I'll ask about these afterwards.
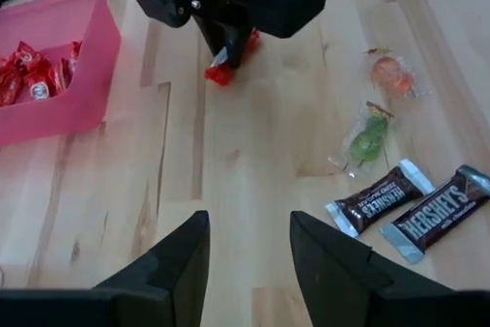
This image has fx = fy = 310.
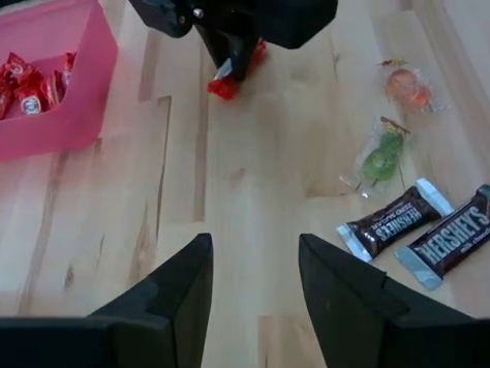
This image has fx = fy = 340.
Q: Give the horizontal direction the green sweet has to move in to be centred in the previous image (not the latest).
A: Left
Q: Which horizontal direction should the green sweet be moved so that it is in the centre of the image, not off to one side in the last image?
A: Left
